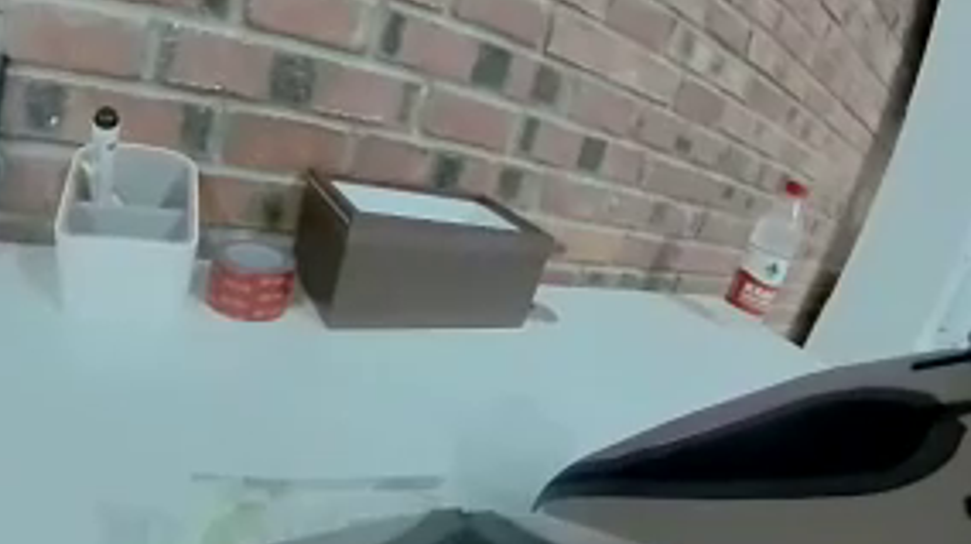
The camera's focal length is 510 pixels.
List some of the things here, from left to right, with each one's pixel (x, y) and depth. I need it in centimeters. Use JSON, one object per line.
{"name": "white plastic container", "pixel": [131, 258], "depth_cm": 29.3}
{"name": "brown tissue box", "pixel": [364, 265], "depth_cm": 37.5}
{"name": "plastic bottle with red label", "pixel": [777, 234], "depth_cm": 63.2}

